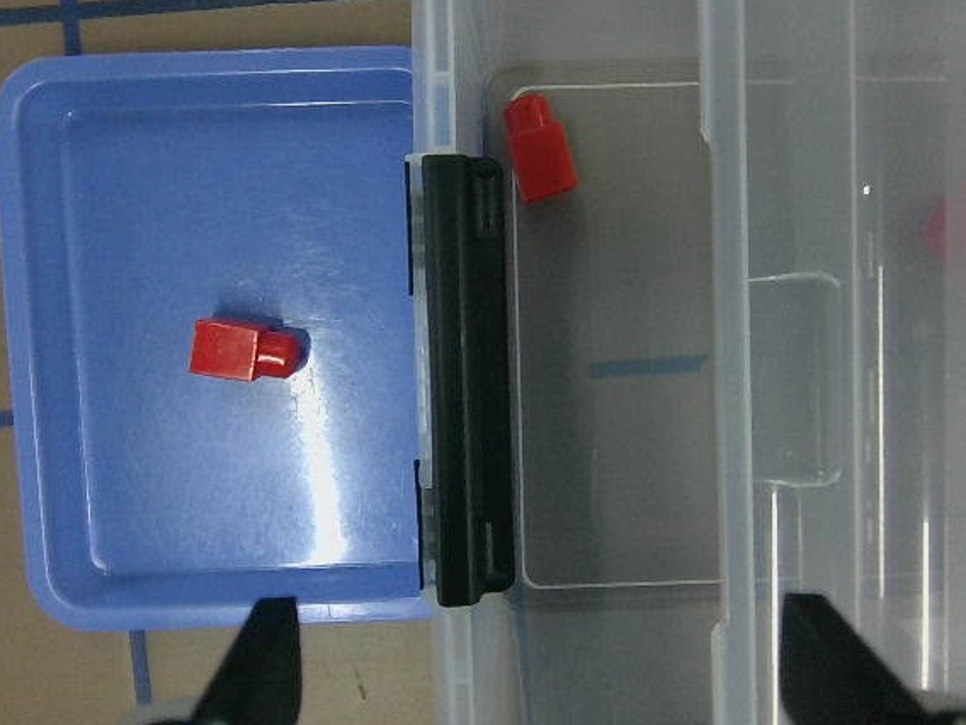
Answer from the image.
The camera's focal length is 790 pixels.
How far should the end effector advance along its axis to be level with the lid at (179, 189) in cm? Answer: 32.6 centimeters
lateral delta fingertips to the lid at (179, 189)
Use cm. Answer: 19.6 centimeters to the left
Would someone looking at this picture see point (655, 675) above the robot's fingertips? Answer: no
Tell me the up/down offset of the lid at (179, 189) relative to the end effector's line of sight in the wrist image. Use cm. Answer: 10.2 centimeters up
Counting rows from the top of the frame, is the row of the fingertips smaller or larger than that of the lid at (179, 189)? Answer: larger
